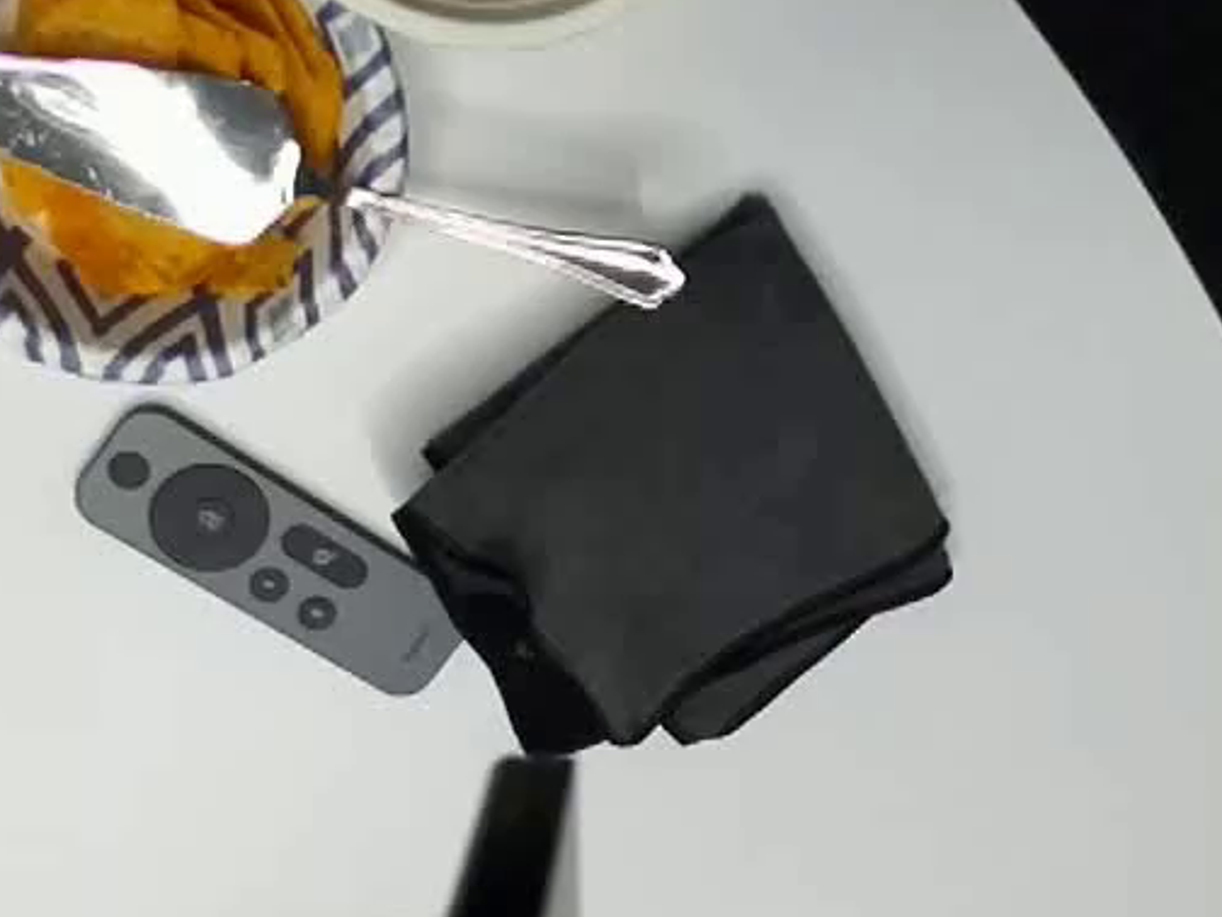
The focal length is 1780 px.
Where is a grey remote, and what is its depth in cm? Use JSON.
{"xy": [265, 549], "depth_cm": 61.0}
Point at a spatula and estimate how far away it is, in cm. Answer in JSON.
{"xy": [120, 141], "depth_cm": 52.7}
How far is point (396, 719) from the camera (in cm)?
65.3
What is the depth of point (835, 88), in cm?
59.1
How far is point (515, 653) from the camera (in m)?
0.65
